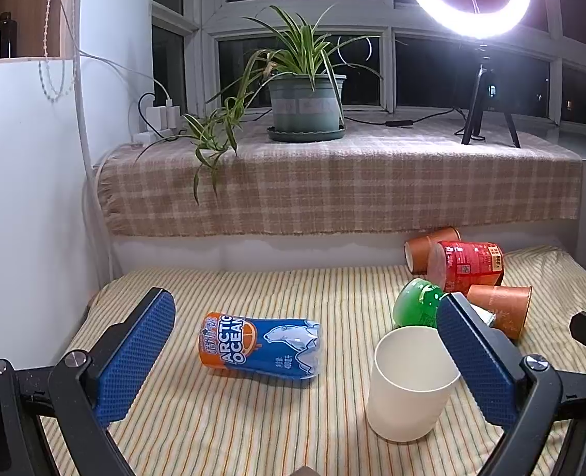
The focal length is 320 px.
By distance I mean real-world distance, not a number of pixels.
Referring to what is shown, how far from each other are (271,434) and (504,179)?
0.513 meters

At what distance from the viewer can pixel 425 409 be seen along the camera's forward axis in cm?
20.7

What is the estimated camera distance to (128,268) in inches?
21.73

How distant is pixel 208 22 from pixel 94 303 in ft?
3.394

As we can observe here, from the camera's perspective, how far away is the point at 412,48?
1.007 metres

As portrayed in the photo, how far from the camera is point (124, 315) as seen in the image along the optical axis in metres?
0.419

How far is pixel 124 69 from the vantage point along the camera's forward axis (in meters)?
0.537

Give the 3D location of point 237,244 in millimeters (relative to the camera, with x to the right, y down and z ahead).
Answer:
(-92, 12, 528)

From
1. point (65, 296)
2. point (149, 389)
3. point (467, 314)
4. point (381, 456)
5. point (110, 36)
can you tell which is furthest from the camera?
point (110, 36)

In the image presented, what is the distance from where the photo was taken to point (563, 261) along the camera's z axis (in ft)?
1.446

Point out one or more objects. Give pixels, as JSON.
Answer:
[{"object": "white paper cup", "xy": [409, 382]}]

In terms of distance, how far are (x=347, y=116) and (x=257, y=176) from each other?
71.5cm

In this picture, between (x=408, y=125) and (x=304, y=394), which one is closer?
(x=304, y=394)

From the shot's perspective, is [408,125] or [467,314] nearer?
[467,314]

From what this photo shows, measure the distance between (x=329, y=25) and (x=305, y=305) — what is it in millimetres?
1013

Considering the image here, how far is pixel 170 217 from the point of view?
501 millimetres

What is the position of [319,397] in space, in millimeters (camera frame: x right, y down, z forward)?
(26, 167, 302)

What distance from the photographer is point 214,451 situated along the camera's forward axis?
0.241 metres
